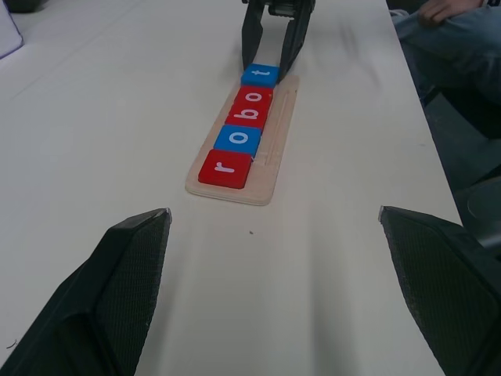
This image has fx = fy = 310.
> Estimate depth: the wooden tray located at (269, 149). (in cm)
Its depth is about 25.1 centimetres.
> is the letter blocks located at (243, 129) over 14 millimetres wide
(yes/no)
Yes.
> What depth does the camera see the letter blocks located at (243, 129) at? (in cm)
Looks like 25.9 centimetres.
